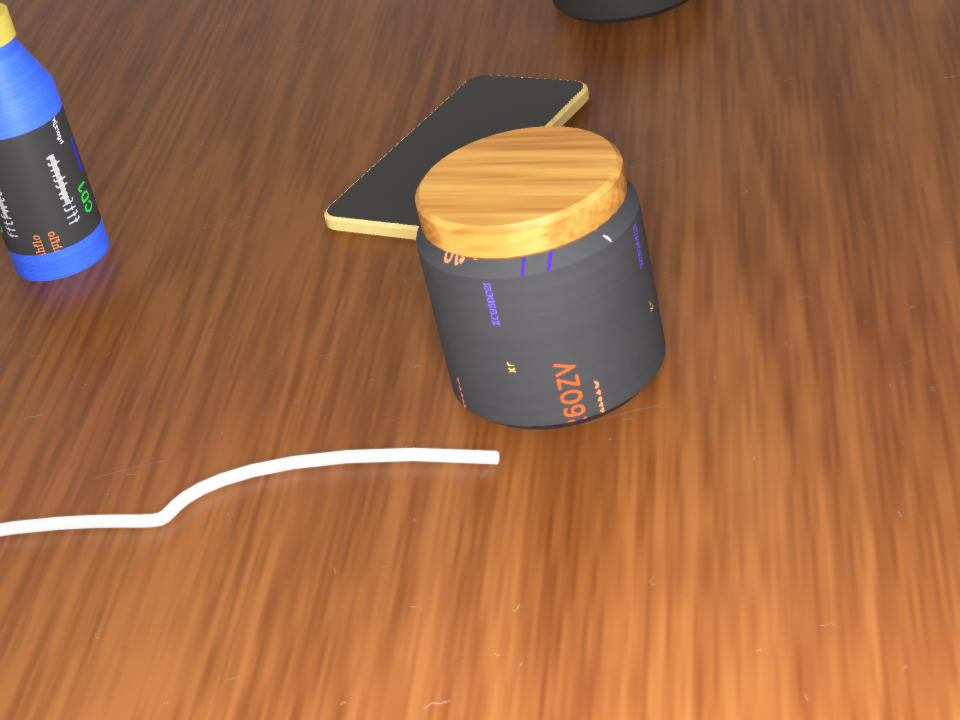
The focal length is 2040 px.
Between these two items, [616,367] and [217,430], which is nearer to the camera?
[616,367]

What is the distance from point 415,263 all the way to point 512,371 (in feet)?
0.553

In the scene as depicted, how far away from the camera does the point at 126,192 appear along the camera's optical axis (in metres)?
1.078

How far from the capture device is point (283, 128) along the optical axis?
1.105 metres

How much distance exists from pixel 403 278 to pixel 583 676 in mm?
300

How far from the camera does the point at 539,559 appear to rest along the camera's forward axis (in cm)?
74.5

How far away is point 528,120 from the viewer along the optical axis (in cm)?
103.3

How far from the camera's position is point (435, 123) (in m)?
1.052

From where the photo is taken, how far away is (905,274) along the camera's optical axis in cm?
85.6

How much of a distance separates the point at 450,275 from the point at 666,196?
0.204m

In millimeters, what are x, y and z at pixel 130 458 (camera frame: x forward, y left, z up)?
(859, 147, -42)

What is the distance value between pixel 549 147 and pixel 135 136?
396 mm

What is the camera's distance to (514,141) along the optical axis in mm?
820

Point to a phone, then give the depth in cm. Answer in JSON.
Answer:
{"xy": [443, 134], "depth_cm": 104.0}

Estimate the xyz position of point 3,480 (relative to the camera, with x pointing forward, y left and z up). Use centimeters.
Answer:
(86.4, 20.2, -5.1)

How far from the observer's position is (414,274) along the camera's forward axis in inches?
37.05

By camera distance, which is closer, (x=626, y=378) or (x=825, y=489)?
(x=825, y=489)

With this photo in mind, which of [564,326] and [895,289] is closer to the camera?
[564,326]
